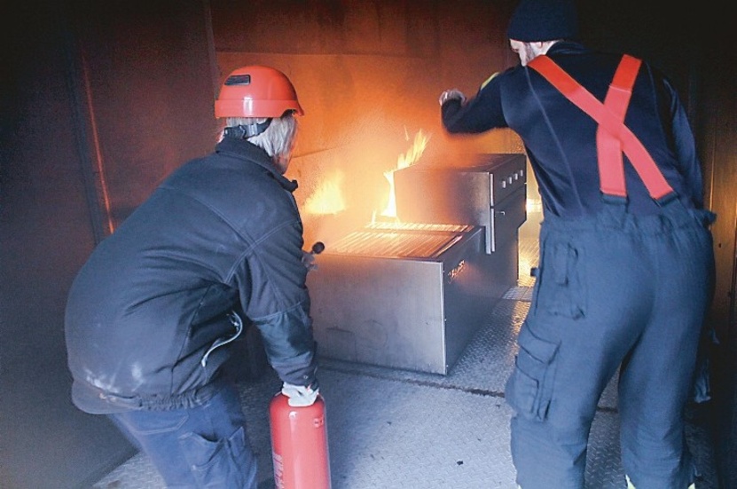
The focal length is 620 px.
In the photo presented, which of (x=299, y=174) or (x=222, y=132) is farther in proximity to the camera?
(x=299, y=174)

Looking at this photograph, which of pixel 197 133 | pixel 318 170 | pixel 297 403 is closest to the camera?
pixel 297 403

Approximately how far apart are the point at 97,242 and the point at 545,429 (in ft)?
6.16

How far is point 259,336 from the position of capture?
3473 mm

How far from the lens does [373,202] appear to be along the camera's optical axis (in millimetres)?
4496

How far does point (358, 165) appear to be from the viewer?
4.25 meters

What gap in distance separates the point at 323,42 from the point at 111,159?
1705 mm

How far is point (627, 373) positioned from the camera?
200cm

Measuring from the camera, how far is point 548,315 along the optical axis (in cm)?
191

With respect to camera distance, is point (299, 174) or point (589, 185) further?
point (299, 174)

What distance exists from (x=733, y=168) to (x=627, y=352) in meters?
0.86

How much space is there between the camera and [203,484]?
1.93 meters

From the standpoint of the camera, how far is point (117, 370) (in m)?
1.77

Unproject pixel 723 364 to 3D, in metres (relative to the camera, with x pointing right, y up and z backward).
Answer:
(1.37, -0.46, -2.41)

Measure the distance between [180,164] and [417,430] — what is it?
1.68 m

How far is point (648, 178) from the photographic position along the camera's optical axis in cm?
178

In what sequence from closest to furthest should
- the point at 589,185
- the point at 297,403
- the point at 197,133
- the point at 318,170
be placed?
the point at 589,185 < the point at 297,403 < the point at 197,133 < the point at 318,170

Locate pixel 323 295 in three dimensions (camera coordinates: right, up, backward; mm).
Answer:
(-260, -295, -3584)

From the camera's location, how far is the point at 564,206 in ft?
6.18

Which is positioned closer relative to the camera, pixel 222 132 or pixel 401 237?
pixel 222 132

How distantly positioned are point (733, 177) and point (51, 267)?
101 inches

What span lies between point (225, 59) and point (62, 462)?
197cm

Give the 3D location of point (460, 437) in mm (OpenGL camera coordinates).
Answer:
(425, -886, -2875)
